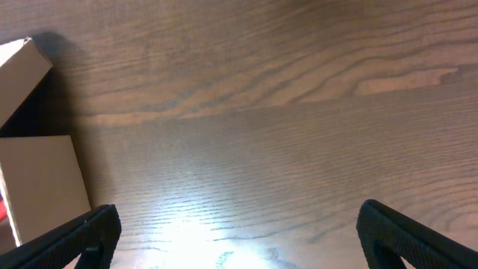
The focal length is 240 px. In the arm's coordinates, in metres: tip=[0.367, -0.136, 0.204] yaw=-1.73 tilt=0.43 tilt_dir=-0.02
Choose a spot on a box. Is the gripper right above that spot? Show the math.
Box: pixel (41, 187)
Going straight down, the gripper lands at: (248, 159)
Error right in the picture ≈ -0.229 m
Error up in the picture ≈ -0.029 m
Picture right, in the arm's axes = (cos(yaw), sin(yaw)) = (cos(-1.73), sin(-1.73)) = (-0.159, -0.987)
Picture up, in the arm's axes = (-sin(yaw), cos(yaw)) = (0.987, -0.159)
Move = error right × picture right + error up × picture up = -0.229 × (-0.159, -0.987) + (-0.029) × (0.987, -0.159) = (0.008, 0.231) m
New position = tip + move = (0.367, -0.136) + (0.008, 0.231) = (0.375, 0.095) m
Distance to move = √(0.008² + 0.231²) = 0.231 m
Lined up (within 0.02 m)? 0.231 ≥ 0.02, so no
